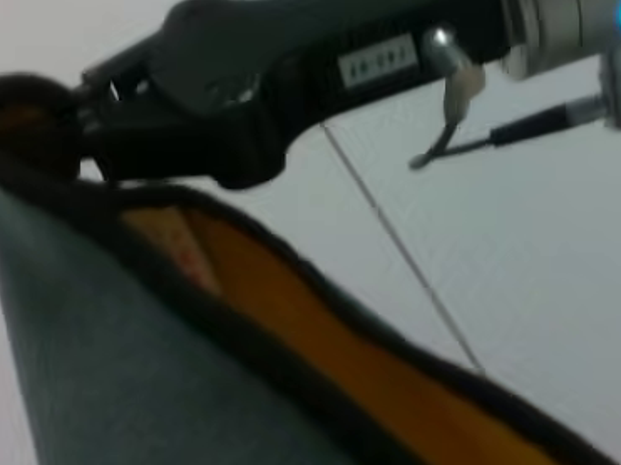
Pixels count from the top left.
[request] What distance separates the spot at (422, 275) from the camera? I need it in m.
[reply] 0.585
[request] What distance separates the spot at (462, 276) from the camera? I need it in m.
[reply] 0.589
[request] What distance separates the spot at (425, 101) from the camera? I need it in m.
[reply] 0.649
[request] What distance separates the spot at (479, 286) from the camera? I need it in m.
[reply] 0.589
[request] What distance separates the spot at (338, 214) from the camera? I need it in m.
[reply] 0.589
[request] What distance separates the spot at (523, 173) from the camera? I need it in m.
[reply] 0.641
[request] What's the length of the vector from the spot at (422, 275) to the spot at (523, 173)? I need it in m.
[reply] 0.109
